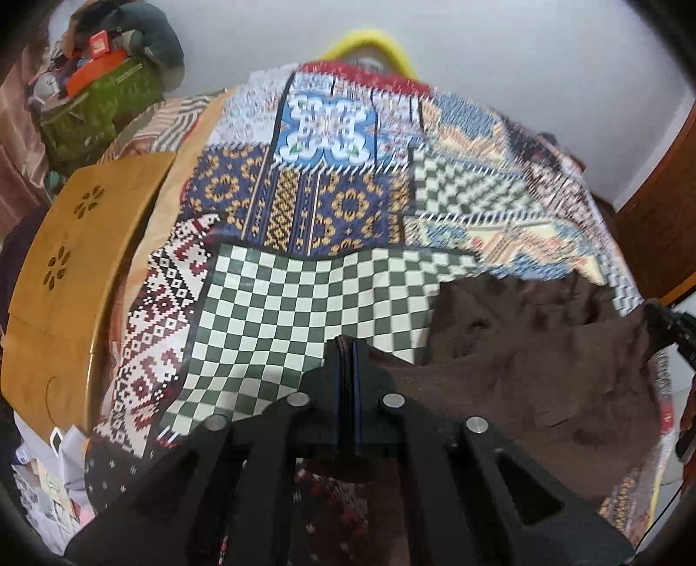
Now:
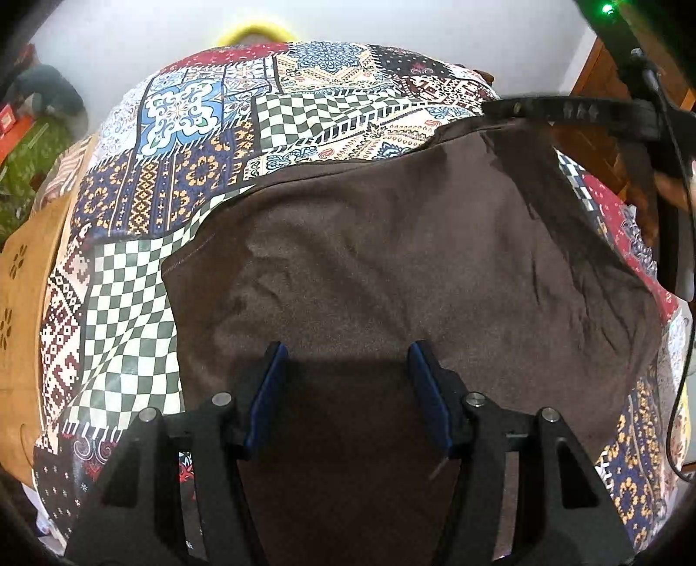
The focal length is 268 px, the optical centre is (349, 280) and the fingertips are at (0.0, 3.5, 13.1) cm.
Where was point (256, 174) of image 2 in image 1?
[418, 242]
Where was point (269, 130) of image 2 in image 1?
[425, 193]
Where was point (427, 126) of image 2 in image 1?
[553, 243]
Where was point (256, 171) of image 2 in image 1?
[417, 239]
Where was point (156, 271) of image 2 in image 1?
[295, 297]
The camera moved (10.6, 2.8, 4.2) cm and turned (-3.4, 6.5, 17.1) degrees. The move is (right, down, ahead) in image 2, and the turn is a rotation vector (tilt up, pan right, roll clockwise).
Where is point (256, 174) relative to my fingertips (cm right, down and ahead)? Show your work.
Match in image 1: (418, 242)
Lens distortion: too large to triangulate
Depth by eye: about 21.6 cm
Right of the camera: about -8.3 cm
Down from the camera: about -9.5 cm
Offset = (right, down, depth) - fingertips = (-8.3, -9.5, 21.6) - (0.0, 3.5, 13.1) = (-8.3, -13.0, 8.5) cm
Is that point where the fingertips would close? no
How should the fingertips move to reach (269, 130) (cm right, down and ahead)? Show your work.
Match in image 1: (425, 193)
Lens distortion: too large to triangulate
Depth by eye: about 25.0 cm
Right of the camera: about -8.8 cm
Down from the camera: about -16.4 cm
Offset = (right, down, depth) - fingertips = (-8.8, -16.4, 25.0) - (0.0, 3.5, 13.1) = (-8.8, -19.9, 11.9) cm
Is that point where the fingertips would close? no
